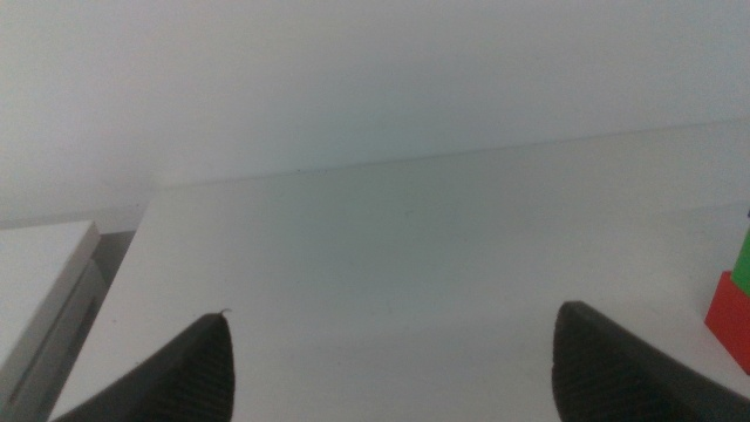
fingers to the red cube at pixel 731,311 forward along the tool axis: 212 millimeters.
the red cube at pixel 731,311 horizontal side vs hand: Right.
